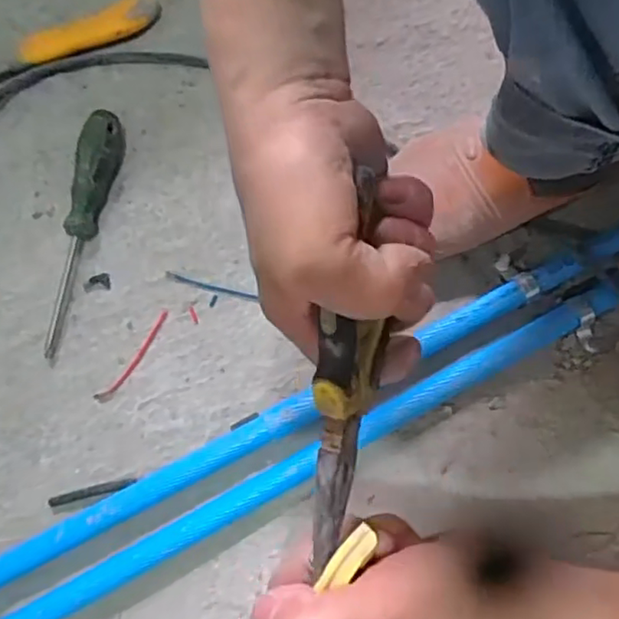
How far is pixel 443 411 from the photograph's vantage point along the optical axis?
1.494ft

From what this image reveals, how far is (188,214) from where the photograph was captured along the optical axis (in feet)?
1.659

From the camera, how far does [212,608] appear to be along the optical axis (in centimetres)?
42.4

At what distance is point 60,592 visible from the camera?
1.355 feet

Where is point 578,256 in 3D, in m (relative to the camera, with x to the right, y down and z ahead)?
(0.219, -0.043, 0.489)

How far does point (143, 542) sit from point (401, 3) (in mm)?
510

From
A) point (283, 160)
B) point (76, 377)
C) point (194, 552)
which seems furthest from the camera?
point (76, 377)

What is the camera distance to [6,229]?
1.628ft

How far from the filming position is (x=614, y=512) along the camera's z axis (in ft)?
1.445

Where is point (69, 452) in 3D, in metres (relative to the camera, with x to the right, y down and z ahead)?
(-0.182, 0.108, 0.454)

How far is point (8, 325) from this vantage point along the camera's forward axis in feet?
1.561

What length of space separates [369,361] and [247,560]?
0.255m

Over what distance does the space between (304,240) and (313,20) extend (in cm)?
8.9

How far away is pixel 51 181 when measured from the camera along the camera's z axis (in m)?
0.508

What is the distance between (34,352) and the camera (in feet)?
1.542

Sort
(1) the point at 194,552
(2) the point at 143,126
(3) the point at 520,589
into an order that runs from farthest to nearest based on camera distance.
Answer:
(2) the point at 143,126, (1) the point at 194,552, (3) the point at 520,589

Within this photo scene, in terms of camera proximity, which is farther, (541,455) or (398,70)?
(398,70)

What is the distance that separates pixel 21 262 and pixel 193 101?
0.667 ft

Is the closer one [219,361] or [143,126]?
[219,361]

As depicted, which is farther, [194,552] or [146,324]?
[146,324]

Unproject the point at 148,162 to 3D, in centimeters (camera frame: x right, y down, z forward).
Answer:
(-13.9, -12.7, 51.6)

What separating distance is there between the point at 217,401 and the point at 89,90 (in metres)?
0.297

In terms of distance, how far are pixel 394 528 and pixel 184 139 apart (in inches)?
15.15
